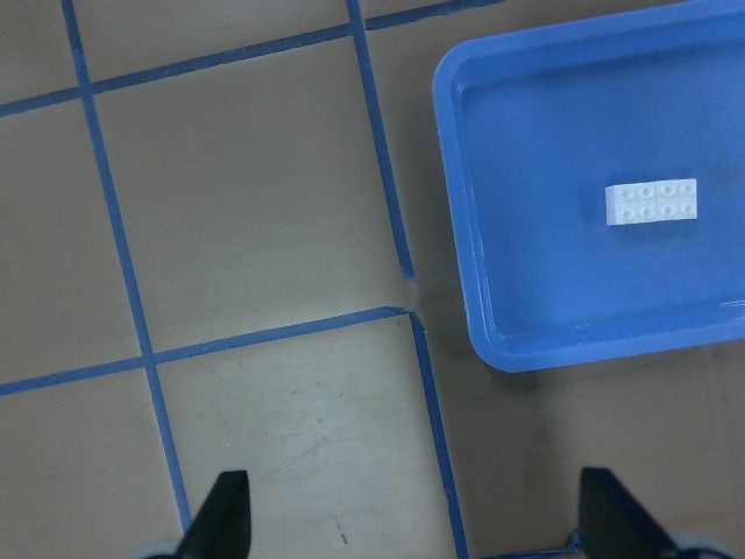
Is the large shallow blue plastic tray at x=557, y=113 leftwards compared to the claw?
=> no
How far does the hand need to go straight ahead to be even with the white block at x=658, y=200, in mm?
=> The gripper's remaining advance to be level with the white block at x=658, y=200 is 282 mm.
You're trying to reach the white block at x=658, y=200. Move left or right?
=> The white block at x=658, y=200 is positioned to the gripper's right.
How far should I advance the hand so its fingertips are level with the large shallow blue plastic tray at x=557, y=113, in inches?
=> The gripper's remaining advance to be level with the large shallow blue plastic tray at x=557, y=113 is 12.0 in.
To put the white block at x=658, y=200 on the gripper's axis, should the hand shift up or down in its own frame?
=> For pointing at the white block at x=658, y=200, the required vertical shift in the tool frame is up.
